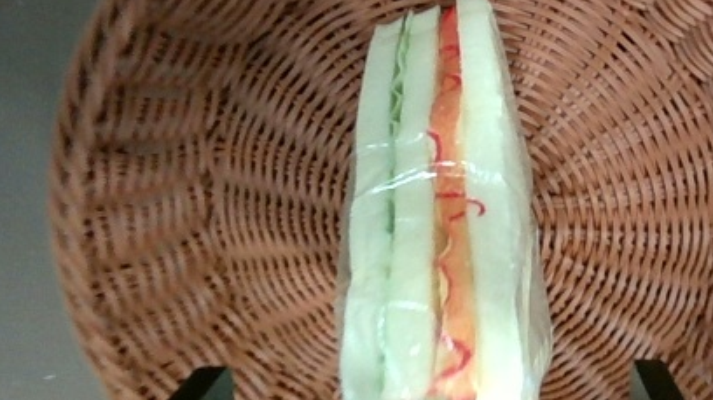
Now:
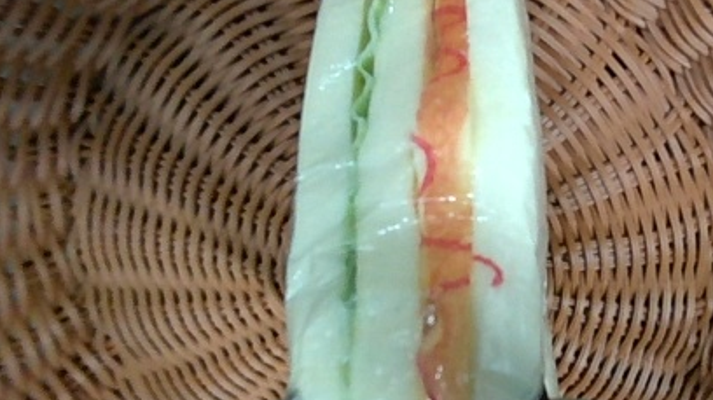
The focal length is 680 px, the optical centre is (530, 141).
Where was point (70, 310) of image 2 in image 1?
[216, 278]
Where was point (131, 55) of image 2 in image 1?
[249, 73]
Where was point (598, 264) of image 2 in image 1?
[627, 201]
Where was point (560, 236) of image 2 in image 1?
[594, 181]
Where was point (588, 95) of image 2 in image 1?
[605, 67]
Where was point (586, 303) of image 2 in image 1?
[620, 233]
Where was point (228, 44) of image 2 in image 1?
[322, 56]
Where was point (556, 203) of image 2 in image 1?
[589, 154]
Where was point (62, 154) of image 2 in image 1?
[201, 155]
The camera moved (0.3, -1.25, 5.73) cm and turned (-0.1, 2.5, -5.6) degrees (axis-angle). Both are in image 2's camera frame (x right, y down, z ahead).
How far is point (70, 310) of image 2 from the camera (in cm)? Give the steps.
Match in image 1: (216, 278)
Lens distortion: small
With the camera's turn undone = (216, 278) rotated by (0.1, -2.5, 5.6) degrees = (167, 246)
Parallax in x = 167 − 70 = 97 px
Pixels from centre = 167 − 530 = -363 px
Depth = (focal length × move right − pixels from centre × move ahead) ÷ parallax = (680 × 0.3 − (-363) × 5.73) ÷ 97 = (204 − (-2079.99)) ÷ 97 = 2283.99 ÷ 97 = 23.5 cm
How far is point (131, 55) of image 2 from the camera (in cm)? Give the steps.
Match in image 1: (249, 73)
Lens distortion: small
With the camera's turn undone = (249, 73) rotated by (0.1, -2.5, 5.6) degrees = (222, 41)
Parallax in x = 222 − 131 = 91 px
Pixels from centre = 222 − 530 = -308 px
Depth = (focal length × move right − pixels from centre × move ahead) ÷ parallax = (680 × 0.3 − (-308) × 5.73) ÷ 91 = (204 − (-1764.84)) ÷ 91 = 1968.84 ÷ 91 = 21.6 cm
